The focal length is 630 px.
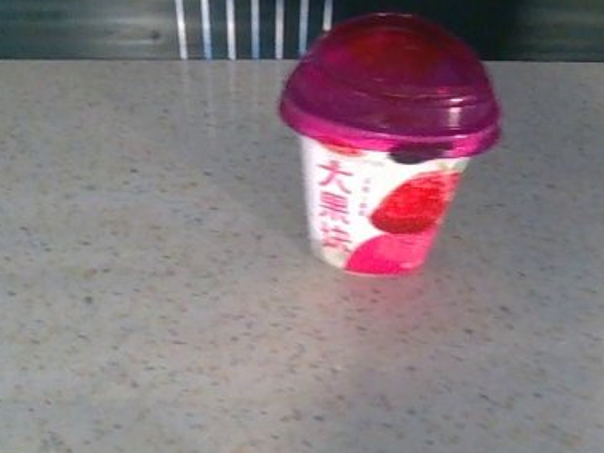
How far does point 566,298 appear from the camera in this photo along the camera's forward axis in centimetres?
32.7

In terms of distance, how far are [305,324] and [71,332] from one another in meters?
0.111

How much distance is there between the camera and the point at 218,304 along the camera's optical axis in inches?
12.40

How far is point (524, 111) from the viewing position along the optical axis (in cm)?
46.8

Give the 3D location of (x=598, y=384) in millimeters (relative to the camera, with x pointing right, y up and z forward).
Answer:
(142, -76, 286)

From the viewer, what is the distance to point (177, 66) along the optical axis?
49.0cm

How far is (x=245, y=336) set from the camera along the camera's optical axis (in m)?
0.300

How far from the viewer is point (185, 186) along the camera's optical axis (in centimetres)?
38.4

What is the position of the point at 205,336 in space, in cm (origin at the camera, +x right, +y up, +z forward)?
(-4.6, -5.3, 29.9)

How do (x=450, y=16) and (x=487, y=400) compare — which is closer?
(x=487, y=400)

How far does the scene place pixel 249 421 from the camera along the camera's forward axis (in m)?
0.266

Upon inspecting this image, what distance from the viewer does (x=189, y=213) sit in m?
0.365

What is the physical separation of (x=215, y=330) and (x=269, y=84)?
0.235 metres

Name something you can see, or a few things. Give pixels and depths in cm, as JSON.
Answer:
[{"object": "pink lid", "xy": [390, 84], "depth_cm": 26.6}]

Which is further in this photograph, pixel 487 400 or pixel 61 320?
pixel 61 320

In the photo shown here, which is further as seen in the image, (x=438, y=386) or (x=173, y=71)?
(x=173, y=71)

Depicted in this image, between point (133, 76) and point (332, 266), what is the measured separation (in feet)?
0.783

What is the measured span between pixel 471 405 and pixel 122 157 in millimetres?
259
